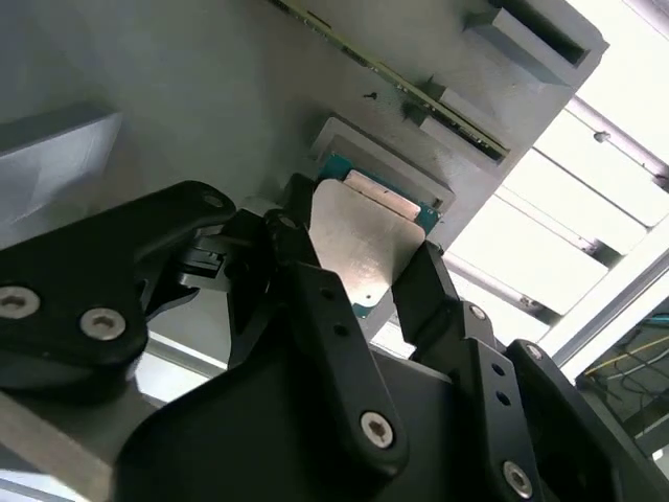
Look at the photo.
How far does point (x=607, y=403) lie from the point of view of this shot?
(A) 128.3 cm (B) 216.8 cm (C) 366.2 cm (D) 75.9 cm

A

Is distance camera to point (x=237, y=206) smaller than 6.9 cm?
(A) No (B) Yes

A

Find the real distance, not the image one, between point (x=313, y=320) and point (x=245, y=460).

2.8 cm

